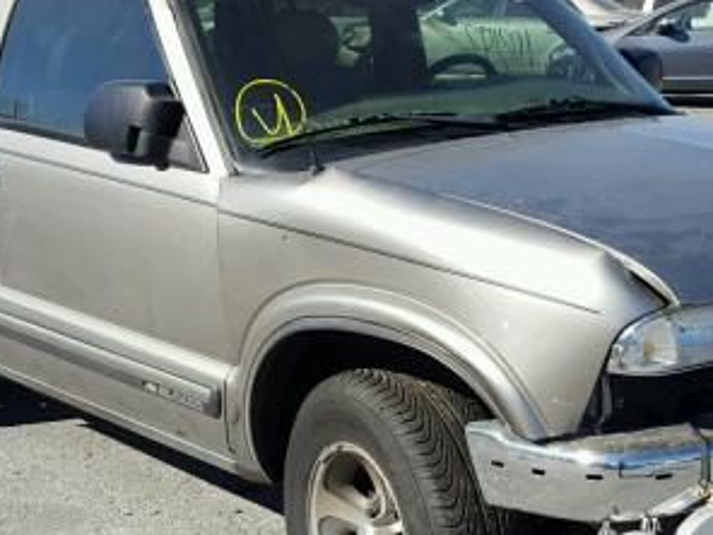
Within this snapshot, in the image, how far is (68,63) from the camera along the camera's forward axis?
4.63 meters

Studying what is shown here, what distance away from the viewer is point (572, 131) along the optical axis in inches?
167

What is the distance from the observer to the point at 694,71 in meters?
18.9

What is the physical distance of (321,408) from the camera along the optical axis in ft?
12.0

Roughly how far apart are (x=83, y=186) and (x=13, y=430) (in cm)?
177

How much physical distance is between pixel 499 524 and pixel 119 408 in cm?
153

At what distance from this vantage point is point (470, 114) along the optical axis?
168 inches

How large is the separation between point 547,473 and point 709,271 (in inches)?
21.7

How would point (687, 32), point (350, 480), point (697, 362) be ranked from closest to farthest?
point (697, 362) → point (350, 480) → point (687, 32)

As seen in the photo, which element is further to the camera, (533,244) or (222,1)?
(222,1)

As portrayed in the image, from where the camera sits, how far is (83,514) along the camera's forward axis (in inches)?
196

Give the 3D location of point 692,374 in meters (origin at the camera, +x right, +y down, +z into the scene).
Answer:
(0.74, 0.24, 3.30)

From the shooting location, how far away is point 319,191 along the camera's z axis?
3739 mm

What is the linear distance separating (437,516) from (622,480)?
47 centimetres

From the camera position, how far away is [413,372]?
3.63 m

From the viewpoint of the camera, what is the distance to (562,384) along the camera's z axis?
315 cm

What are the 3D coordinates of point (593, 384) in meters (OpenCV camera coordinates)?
(0.50, 0.24, 3.14)

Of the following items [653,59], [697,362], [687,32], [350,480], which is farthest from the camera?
[687,32]

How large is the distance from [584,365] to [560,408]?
11 centimetres

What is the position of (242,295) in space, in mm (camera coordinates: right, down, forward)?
(-295, 71, 3919)

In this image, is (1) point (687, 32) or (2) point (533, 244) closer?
(2) point (533, 244)

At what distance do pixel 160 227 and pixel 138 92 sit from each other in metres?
0.38

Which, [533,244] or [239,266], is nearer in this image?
[533,244]
